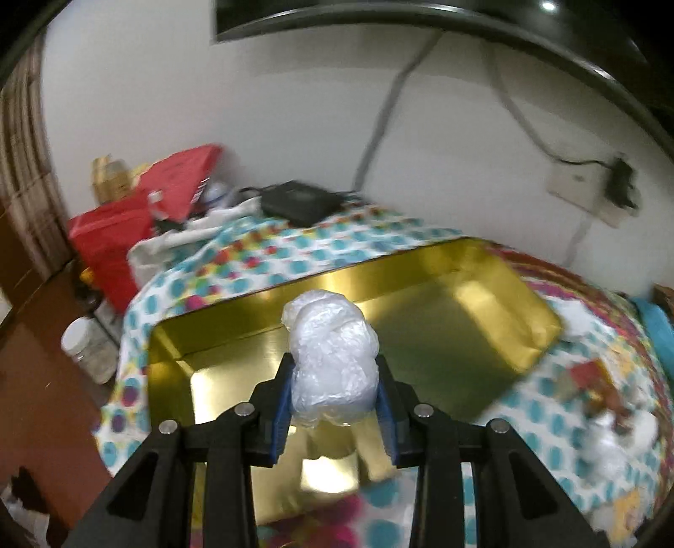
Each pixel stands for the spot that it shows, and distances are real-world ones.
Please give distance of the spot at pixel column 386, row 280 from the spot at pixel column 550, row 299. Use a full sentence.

A straight line from the spot at pixel column 386, row 280 to the spot at pixel column 550, row 299 would be 255 mm long.

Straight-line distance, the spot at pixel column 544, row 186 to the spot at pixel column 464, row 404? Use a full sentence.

The real-world distance between the spot at pixel column 544, row 186 and the spot at pixel column 464, row 404 is approximately 342 mm.

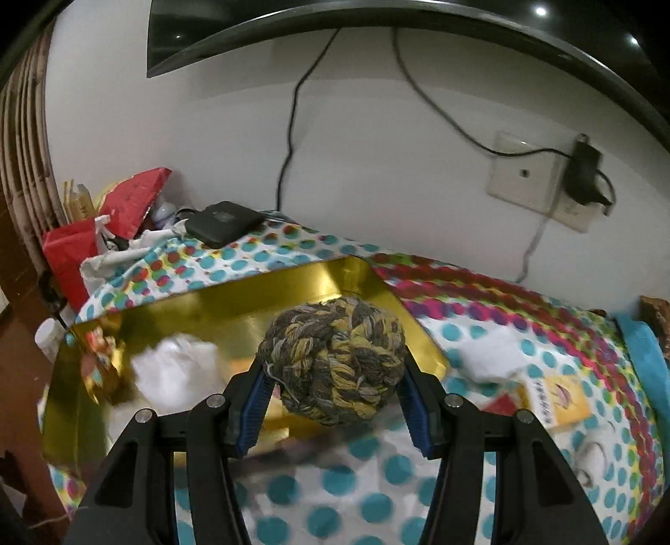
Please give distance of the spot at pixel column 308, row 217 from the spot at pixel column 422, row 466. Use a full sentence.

A straight line from the spot at pixel column 308, row 217 to the spot at pixel column 422, row 466 would be 373 mm long.

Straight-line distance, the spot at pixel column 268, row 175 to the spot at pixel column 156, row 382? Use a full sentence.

The real-world distance between the spot at pixel column 268, row 175 and the spot at pixel column 156, row 382 is approximately 356 mm.

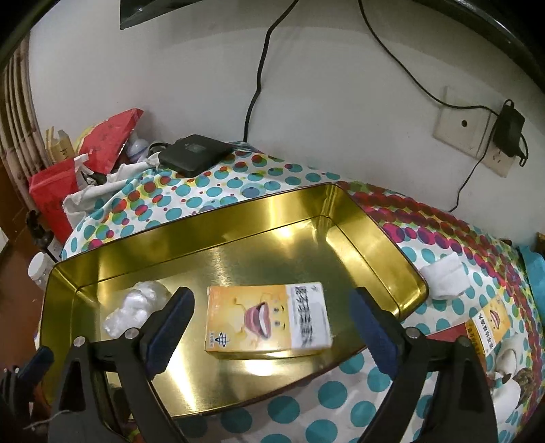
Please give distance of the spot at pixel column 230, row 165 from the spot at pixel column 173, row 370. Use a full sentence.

A straight line from the spot at pixel column 230, row 165 to the spot at pixel column 173, row 370 would be 307 mm long.

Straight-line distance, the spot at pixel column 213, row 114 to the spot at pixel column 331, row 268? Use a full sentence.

The real-world distance between the spot at pixel column 213, row 114 and the spot at pixel column 331, row 268 is approximately 345 mm.

